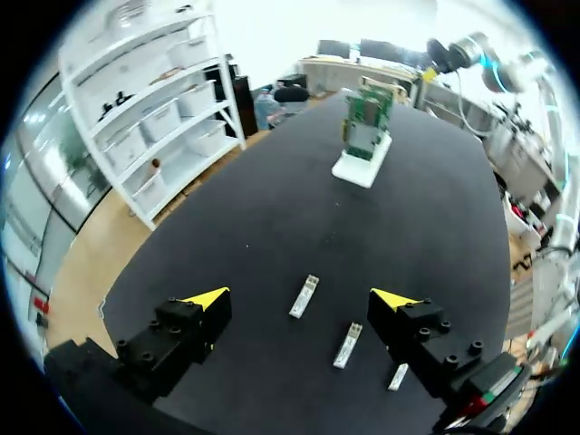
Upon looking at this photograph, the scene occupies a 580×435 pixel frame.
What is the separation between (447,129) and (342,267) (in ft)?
2.404

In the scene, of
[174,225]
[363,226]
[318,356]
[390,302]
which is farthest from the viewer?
[174,225]

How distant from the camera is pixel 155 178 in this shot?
1.075 m

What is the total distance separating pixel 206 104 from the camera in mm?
1181

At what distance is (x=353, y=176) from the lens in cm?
35.1

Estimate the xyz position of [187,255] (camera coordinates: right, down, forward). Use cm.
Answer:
(-18.5, 5.5, 27.4)

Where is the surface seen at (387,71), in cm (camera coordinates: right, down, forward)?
(111.4, -189.6, 164.3)

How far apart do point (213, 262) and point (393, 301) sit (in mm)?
258

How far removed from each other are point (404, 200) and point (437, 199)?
84 millimetres

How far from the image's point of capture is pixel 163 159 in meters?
1.449

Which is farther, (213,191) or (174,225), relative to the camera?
(213,191)

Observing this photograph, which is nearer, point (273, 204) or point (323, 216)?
point (323, 216)

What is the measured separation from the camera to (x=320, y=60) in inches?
79.22

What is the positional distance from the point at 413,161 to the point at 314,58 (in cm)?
295.9

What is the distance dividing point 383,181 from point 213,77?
6.161ft

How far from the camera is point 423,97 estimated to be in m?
1.707

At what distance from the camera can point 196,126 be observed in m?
1.434

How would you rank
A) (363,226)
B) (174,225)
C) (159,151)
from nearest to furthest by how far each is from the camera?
(363,226) → (174,225) → (159,151)

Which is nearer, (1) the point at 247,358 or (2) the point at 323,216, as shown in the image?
(1) the point at 247,358

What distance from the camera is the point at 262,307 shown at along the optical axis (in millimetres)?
223

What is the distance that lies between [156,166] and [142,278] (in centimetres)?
119.8

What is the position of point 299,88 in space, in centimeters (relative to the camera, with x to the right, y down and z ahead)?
(0.5, -111.6, 131.5)

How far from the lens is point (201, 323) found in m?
0.068
